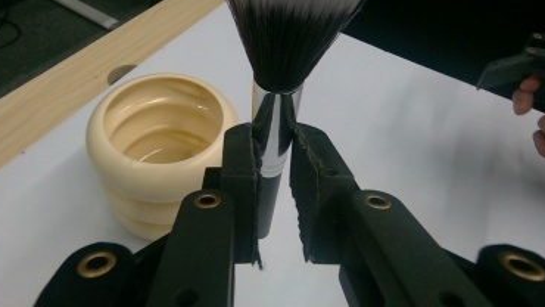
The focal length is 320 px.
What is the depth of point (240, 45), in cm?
43.8
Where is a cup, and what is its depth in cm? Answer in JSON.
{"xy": [161, 120], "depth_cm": 27.1}
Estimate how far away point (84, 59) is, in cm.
41.6
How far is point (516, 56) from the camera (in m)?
0.269
